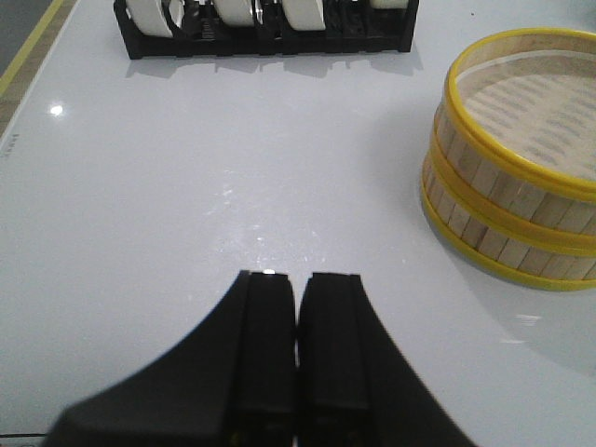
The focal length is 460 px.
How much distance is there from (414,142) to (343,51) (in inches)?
7.88

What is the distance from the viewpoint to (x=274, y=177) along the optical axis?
1.630ft

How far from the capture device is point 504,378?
360mm

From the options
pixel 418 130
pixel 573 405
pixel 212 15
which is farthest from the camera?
pixel 212 15

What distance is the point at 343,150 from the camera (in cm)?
52.5

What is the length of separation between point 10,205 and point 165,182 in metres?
0.160

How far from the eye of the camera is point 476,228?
1.315 feet

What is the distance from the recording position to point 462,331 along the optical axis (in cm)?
38.5

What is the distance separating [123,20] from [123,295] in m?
0.397

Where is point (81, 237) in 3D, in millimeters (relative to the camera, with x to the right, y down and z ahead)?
(-214, 35, 453)

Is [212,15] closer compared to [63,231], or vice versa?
[63,231]

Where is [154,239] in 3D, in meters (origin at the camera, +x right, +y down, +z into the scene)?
(-0.142, 0.036, 0.448)

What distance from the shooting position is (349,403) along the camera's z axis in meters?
0.073

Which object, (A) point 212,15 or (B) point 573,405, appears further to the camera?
(A) point 212,15

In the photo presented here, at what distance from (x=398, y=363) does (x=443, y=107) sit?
359mm

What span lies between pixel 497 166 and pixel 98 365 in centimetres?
35.2

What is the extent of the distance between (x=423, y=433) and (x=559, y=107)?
0.427 m

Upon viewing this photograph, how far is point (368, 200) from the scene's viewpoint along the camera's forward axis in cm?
47.6

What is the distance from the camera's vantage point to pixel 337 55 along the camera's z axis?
2.140ft

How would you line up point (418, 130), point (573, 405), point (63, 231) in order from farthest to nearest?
1. point (418, 130)
2. point (63, 231)
3. point (573, 405)

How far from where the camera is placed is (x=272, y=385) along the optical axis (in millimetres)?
77

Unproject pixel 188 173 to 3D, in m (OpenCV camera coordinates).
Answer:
(-0.121, -0.032, 0.502)

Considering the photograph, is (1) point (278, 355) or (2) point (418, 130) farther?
(2) point (418, 130)
